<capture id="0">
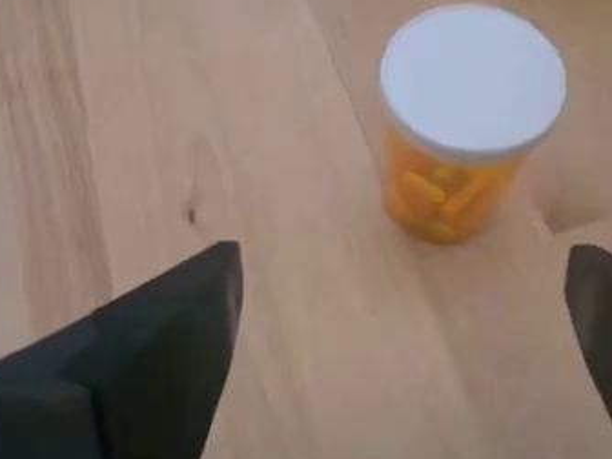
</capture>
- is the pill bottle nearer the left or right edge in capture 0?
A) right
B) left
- A)
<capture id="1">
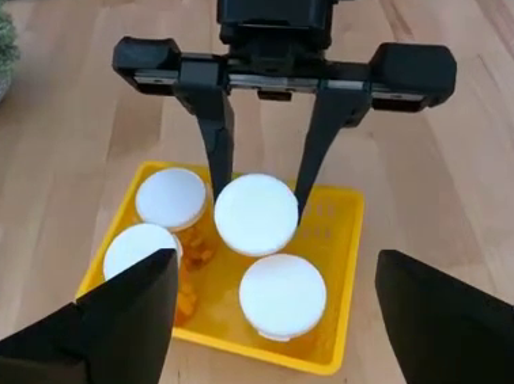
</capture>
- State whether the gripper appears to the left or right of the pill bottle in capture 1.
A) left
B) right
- B)
